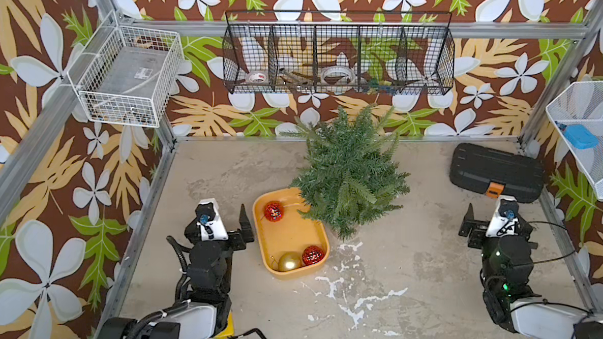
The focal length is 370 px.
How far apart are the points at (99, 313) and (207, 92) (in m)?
0.655
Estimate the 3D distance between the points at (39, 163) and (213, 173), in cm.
50.3
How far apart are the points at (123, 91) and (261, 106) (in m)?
0.419
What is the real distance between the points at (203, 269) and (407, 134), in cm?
84.4
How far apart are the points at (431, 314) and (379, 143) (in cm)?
42.5
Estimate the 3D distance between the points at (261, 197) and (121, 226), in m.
0.381
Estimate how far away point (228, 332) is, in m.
0.831
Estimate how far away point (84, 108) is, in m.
0.781
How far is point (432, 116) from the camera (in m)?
1.204
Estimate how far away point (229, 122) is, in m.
1.229
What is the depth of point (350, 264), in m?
0.954
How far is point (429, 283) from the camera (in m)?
0.926
